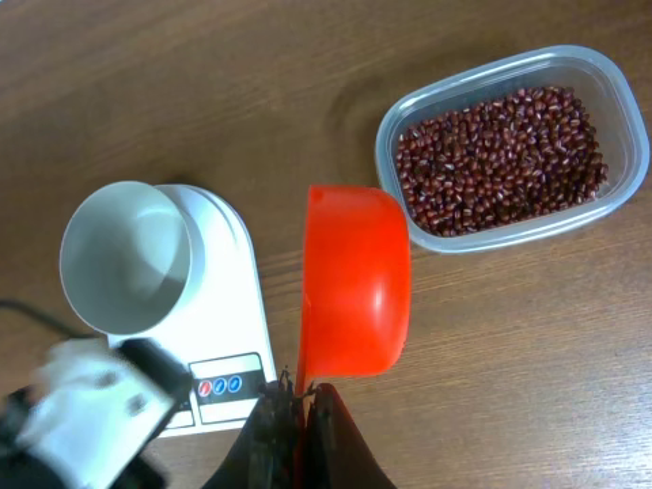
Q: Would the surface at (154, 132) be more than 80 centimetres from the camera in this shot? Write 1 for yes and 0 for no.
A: 0
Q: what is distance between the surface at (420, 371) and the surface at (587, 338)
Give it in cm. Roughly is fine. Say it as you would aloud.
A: thirteen centimetres
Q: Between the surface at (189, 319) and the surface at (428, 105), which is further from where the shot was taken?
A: the surface at (189, 319)
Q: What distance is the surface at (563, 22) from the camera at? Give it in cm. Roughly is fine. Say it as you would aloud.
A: thirty-six centimetres
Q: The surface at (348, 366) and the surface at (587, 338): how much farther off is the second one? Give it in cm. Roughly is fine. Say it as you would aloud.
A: twenty-two centimetres
